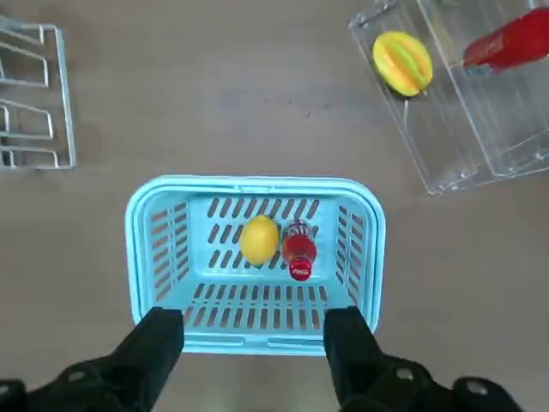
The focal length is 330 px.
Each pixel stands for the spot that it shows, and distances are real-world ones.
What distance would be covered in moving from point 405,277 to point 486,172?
23.0cm

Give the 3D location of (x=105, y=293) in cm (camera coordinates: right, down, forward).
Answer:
(-32.3, 16.0, 62.3)

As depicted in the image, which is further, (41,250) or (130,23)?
(41,250)

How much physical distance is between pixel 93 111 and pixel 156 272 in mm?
309

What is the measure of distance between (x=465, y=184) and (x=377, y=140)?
172mm

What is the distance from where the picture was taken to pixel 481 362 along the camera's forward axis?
63.2 cm

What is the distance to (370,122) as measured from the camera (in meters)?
0.56

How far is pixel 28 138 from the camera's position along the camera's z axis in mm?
573

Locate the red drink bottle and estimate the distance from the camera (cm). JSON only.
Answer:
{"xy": [298, 250], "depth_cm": 44.4}

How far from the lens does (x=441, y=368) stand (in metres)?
0.64

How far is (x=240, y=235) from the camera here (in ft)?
1.96

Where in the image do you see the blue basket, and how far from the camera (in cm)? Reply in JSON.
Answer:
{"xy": [252, 181], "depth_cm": 39.9}

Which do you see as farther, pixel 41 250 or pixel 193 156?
pixel 41 250

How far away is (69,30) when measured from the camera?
54.1cm

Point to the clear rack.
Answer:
(463,103)

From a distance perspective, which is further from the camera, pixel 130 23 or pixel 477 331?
pixel 477 331

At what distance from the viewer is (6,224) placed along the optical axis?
60.2 cm

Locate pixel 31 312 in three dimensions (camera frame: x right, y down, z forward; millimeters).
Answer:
(-473, 199, 633)

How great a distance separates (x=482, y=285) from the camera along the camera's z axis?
60.3 cm

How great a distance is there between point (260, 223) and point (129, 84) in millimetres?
321

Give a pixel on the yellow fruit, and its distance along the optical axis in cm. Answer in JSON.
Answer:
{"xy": [260, 239], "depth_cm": 53.3}
